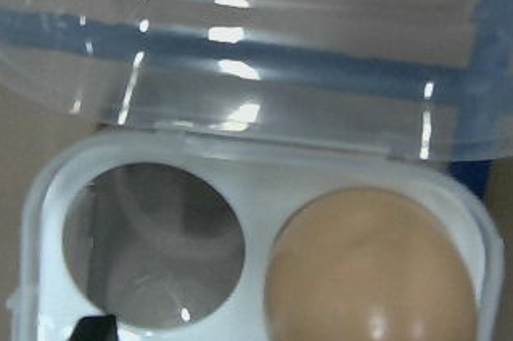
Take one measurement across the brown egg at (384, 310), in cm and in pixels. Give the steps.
Physical size ≈ 3.9 cm
Endpoints: (266, 310), (475, 310)
Apparent size = 475 - 266 = 209 px
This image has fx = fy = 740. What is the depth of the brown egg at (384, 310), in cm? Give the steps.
Distance from the camera = focal length * physical size / apparent size = 740 * 3.9 / 209 = 13.8 cm
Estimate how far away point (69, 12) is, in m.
0.187
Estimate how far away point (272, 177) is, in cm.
15.9
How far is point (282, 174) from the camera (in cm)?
15.8
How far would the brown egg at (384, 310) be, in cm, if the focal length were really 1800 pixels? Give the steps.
Distance from the camera = focal length * physical size / apparent size = 1800 * 3.9 / 209 = 33.6 cm
